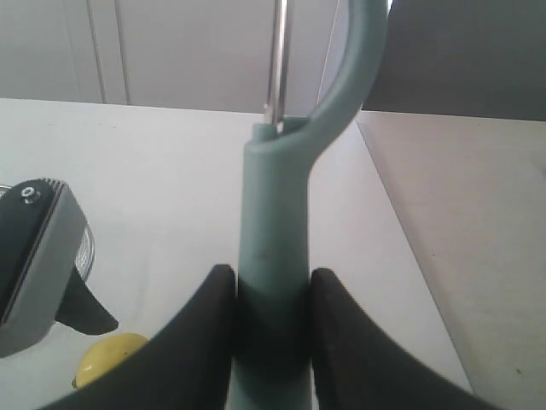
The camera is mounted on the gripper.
true distance the pale teal plastic peeler at (274,240) to pixel (144,330)	36.7 cm
the pale teal plastic peeler at (274,240) vs pixel (208,202) nearer	the pale teal plastic peeler at (274,240)
viewer distance to pixel (296,72)	115.0 cm
